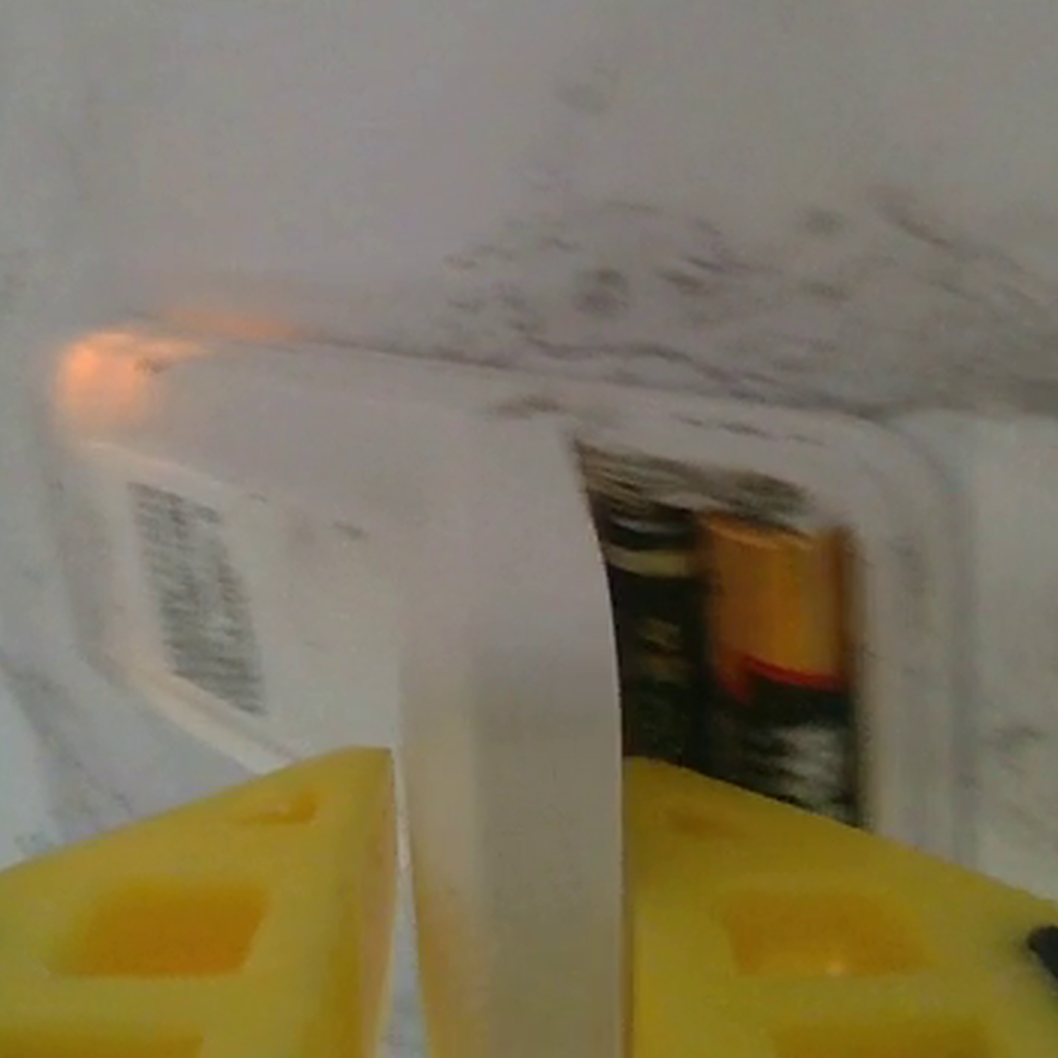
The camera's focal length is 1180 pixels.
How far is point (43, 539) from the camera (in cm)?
22.1
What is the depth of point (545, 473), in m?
0.09
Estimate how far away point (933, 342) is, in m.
0.08
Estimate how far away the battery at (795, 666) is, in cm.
8.6
